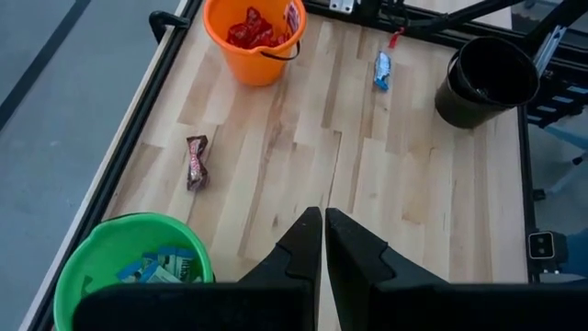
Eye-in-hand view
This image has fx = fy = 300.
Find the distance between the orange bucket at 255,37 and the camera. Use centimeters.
57.2 centimeters from the camera.

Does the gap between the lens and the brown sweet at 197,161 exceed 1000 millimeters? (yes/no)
no

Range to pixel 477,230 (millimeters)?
Pixel 477,230 sits about 528 millimeters away.

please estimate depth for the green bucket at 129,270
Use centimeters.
41.6 centimeters.

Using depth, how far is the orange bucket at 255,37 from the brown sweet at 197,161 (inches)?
That's roughly 10.5 inches.

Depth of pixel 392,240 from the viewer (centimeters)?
Looks like 50.9 centimeters.

